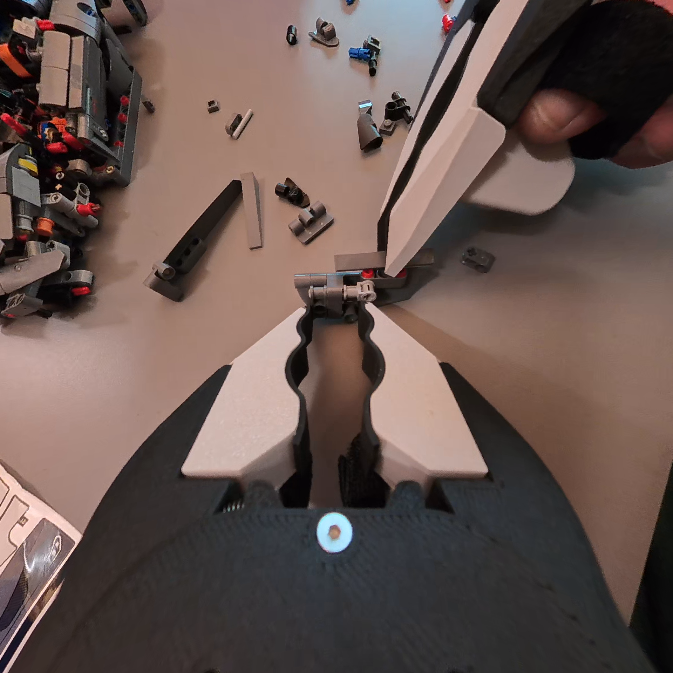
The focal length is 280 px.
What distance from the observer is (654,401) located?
12.8 cm

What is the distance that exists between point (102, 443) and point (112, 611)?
0.495 feet

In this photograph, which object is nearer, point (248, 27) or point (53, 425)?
point (53, 425)

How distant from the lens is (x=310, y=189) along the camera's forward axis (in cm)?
17.9

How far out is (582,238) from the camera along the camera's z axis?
150mm

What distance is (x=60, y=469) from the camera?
15.5cm

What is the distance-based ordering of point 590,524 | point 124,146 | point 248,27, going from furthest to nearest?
point 248,27, point 124,146, point 590,524

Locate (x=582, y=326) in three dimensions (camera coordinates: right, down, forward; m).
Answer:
(0.122, -0.005, 0.140)

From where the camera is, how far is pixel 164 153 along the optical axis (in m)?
0.201

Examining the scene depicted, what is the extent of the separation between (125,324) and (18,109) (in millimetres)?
146

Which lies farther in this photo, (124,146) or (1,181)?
(124,146)

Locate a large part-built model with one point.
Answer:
(65, 127)

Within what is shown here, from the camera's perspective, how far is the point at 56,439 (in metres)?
0.159

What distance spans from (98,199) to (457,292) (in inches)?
9.53

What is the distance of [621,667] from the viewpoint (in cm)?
3.9

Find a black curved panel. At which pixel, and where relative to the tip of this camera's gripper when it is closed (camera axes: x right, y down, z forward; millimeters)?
[196, 233], offset (-84, -46, 18)

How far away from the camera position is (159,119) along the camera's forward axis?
20.9cm

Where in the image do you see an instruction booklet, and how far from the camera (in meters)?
(25, 568), 0.144 meters

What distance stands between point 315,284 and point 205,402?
0.079 metres

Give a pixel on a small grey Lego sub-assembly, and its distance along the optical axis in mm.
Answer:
(335,291), 134 mm

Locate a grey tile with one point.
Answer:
(251,211)

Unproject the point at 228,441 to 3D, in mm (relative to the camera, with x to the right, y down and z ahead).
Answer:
(-26, 26, 69)
